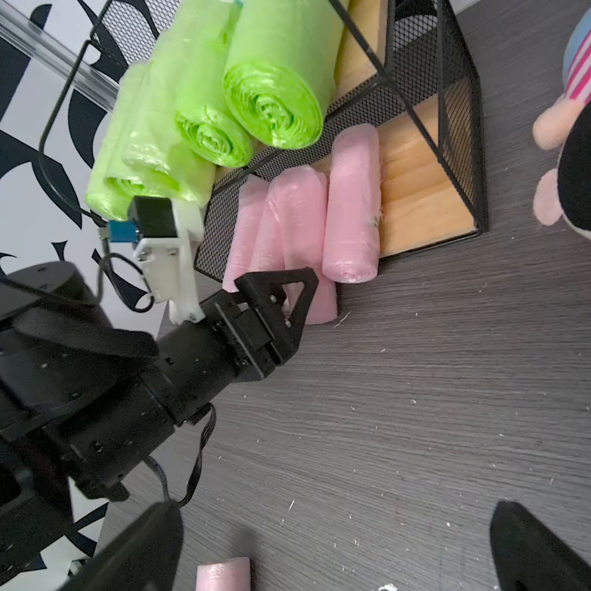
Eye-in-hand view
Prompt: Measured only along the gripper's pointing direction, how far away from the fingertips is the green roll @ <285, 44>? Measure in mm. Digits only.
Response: 127

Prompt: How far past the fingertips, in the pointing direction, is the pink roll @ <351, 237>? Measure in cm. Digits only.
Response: 24

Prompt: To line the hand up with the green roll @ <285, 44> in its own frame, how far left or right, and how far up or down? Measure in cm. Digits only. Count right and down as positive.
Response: -3, -12

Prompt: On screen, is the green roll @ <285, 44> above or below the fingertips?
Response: above

